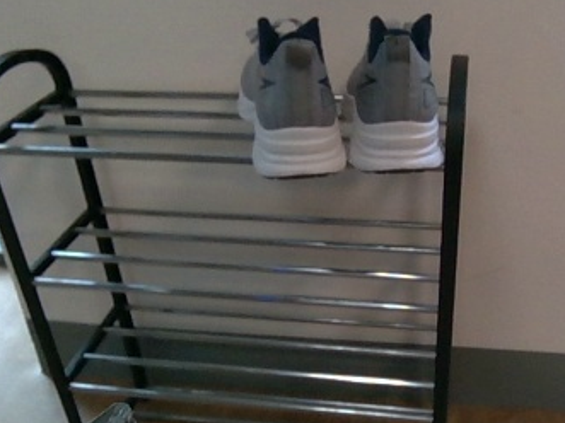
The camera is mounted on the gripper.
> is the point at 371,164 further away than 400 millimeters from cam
Yes.
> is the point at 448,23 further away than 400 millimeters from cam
Yes.
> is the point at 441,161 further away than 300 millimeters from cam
Yes.
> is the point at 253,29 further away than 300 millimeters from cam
Yes.
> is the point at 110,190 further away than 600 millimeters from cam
Yes.
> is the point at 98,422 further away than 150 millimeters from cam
No.
